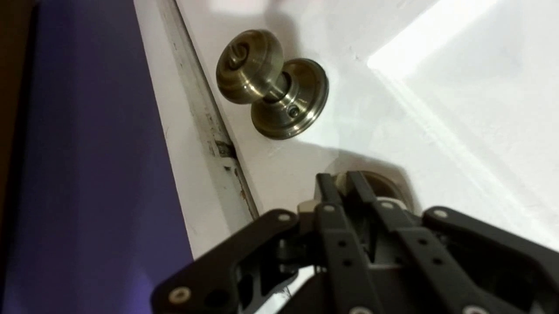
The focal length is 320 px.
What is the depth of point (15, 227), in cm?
44.4
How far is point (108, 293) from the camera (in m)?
0.298
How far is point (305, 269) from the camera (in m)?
0.197
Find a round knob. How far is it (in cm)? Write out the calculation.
Location: (251, 59)
Edge pixels: (244, 31), (254, 101)
Apparent span = √((254 - 244)² + (101 - 31)²) = 71 px
Physical span ≈ 4.6 cm
Distance from the camera = focal length · physical span / apparent span = 320 · 4.6 / 71 = 20.7 cm
